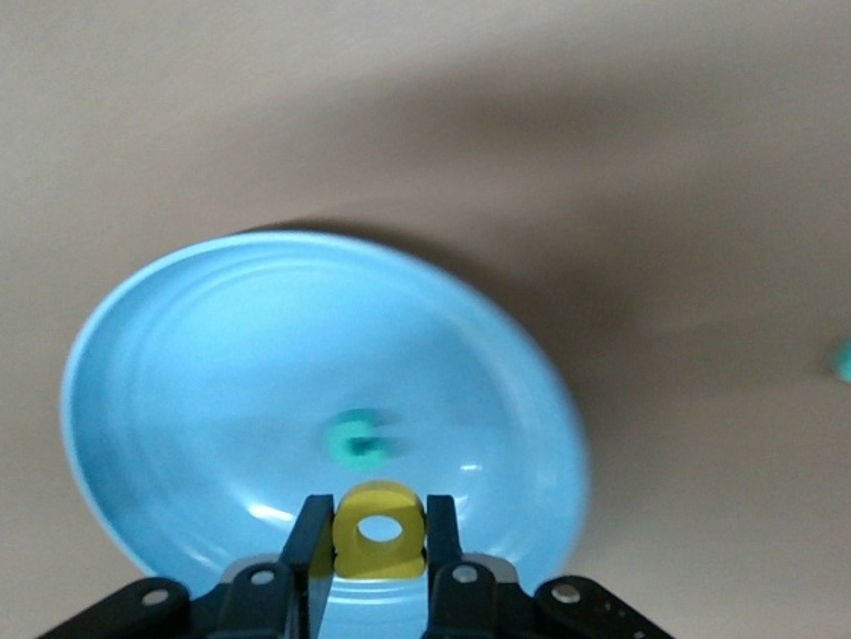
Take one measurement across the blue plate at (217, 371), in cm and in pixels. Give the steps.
True size: about 18.7 cm
Opposite edges: (62, 415), (571, 408)
Size in the image = sqrt((571 - 62)^2 + (415 - 408)^2) = 509 px
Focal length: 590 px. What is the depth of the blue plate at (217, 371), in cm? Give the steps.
Depth = focal length * true size / size in the image = 590 * 18.7 / 509 = 21.7 cm
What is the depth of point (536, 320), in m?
0.209
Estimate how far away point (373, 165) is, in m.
0.193
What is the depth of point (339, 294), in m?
0.204
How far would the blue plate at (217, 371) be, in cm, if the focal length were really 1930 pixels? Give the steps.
Depth = focal length * true size / size in the image = 1930 * 18.7 / 509 = 70.9 cm
